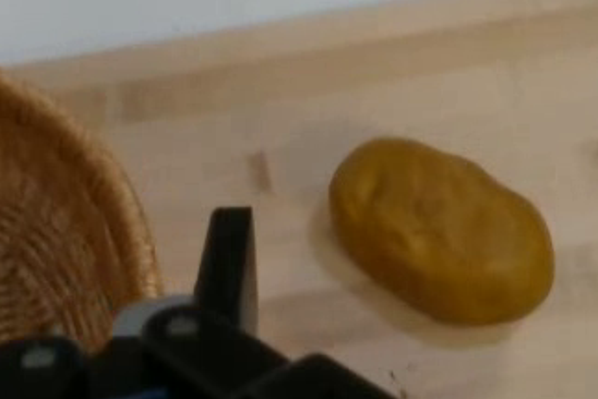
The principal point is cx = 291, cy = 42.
> Give the brownish-yellow potato's coordinates in the camera frame, in centimetres, with axes x right, y down, z forward.
(6.3, 7.5, 41.9)
